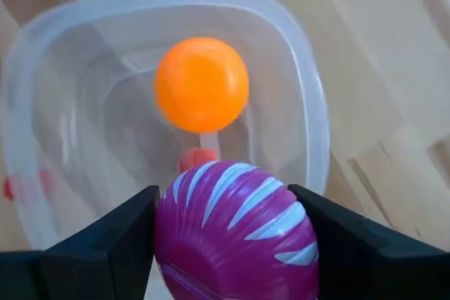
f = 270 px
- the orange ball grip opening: 0.051 m
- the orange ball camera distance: 0.137 m
